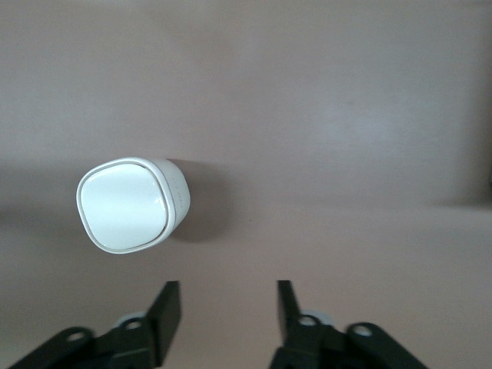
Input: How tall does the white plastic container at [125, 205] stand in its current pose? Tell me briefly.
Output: Its top is 13.4 cm up.
